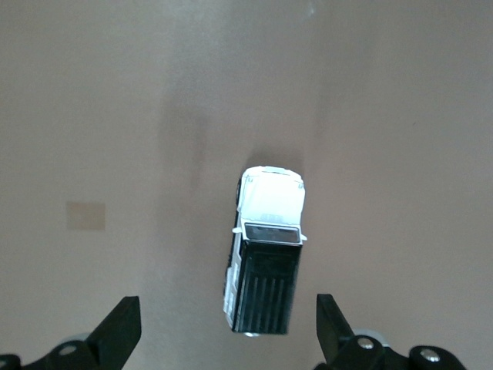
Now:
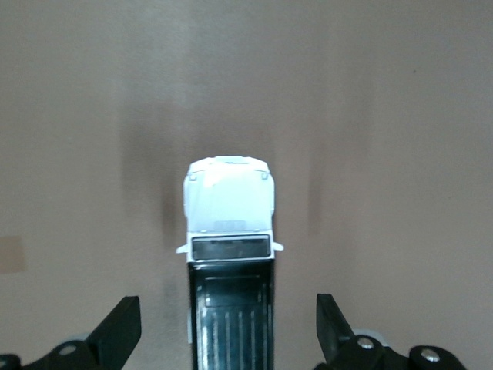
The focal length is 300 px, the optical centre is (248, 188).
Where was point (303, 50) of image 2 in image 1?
[338, 96]
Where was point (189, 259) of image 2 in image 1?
[244, 237]
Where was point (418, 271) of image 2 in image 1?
[393, 271]
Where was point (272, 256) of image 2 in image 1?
[301, 243]
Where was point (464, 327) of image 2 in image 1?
[419, 316]
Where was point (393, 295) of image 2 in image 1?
[372, 286]
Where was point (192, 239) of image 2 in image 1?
[245, 224]
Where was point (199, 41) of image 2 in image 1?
[264, 77]
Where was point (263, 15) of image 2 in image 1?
[314, 65]
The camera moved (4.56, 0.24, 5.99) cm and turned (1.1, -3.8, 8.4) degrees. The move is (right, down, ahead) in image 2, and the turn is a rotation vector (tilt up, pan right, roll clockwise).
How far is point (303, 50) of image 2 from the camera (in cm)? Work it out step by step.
In image 1: (338, 96)
Lens distortion: small
Without the rotation = (338, 96) rotated by (-1.1, 3.8, -8.4) degrees = (345, 87)
Disparity in x = 345 − 303 = 42 px
Pixels from centre = 345 − 248 = 97 px
Depth = (focal length × move right − pixels from centre × move ahead) / disparity = (300 × 4.56 − 97 × 5.99) / 42 = (1368 − 581.03) / 42 = 786.97 / 42 = 18.7 cm
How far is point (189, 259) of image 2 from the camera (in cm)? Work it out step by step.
In image 1: (244, 237)
Lens distortion: small
Without the rotation = (244, 237) rotated by (-1.1, 3.8, -8.4) degrees = (272, 242)
Disparity in x = 272 − 189 = 83 px
Pixels from centre = 272 − 248 = 24 px
Depth = (focal length × move right − pixels from centre × move ahead) / disparity = (300 × 4.56 − 24 × 5.99) / 83 = (1368 − 143.76) / 83 = 1224.24 / 83 = 14.7 cm
